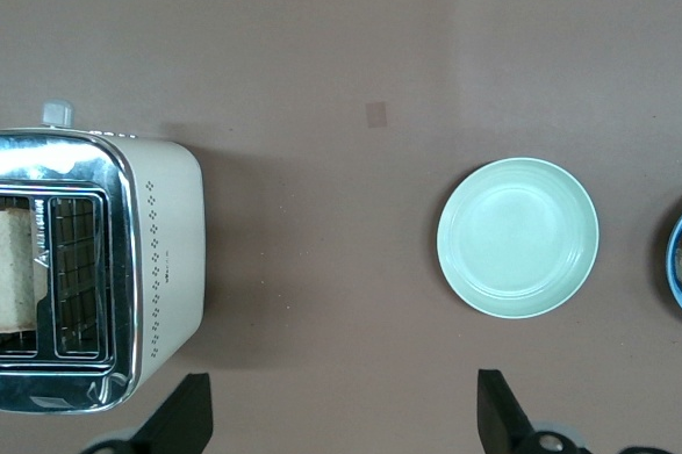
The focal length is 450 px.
Input: Moving the toaster away from the photo's centre by pulling: which side is the puller on, right or left?
Output: left
Input: To push the toaster aside, should the gripper travel along the right or left part of the frame?
Output: left
